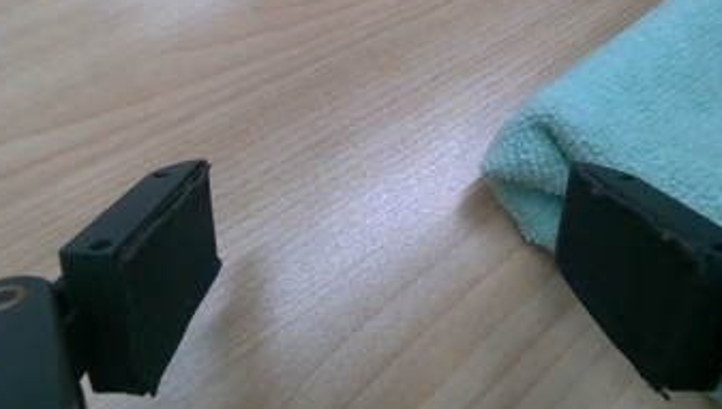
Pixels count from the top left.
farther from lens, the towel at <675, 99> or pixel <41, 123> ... pixel <41, 123>
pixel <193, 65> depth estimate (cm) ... 15
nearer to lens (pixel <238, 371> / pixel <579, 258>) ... pixel <579, 258>
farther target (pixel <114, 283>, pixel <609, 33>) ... pixel <609, 33>
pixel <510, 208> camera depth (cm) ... 13
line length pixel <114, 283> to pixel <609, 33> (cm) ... 17
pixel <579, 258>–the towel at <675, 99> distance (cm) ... 5
